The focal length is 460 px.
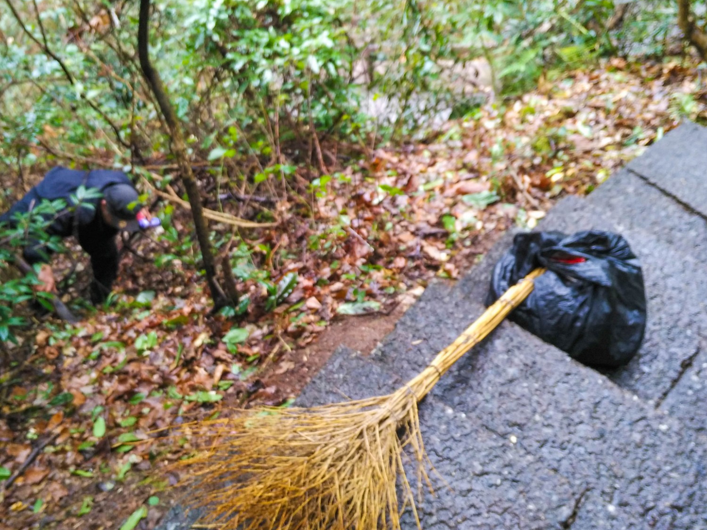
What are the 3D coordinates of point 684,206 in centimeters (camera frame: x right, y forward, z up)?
(209, 314, 37)

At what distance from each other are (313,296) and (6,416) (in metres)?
2.14

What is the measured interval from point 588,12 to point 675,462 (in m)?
5.11

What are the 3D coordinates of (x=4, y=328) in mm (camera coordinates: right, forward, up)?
(-2029, 2544, -369)

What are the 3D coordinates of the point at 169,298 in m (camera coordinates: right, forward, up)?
(-1.58, 3.86, -0.28)

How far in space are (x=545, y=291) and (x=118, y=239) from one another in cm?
423

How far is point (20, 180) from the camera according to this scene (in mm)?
4200

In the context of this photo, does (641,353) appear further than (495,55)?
No

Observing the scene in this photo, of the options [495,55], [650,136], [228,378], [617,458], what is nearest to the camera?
[617,458]

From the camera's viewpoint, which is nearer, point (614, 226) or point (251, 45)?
point (614, 226)

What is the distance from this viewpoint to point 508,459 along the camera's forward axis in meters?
1.86

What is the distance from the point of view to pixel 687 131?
142 inches

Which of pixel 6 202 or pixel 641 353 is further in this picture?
pixel 6 202

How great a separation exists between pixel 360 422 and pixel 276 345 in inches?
46.3

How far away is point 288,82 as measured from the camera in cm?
418

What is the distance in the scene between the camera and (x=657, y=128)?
150 inches

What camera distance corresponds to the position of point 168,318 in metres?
3.44

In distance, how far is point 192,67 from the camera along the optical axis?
4.00 m

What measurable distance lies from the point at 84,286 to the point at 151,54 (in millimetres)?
2443

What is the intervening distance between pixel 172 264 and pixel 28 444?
1.82 m

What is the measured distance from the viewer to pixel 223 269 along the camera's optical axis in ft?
9.89

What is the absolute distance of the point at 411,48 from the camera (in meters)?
4.35

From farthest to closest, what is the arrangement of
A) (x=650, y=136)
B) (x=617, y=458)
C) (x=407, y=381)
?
(x=650, y=136), (x=407, y=381), (x=617, y=458)
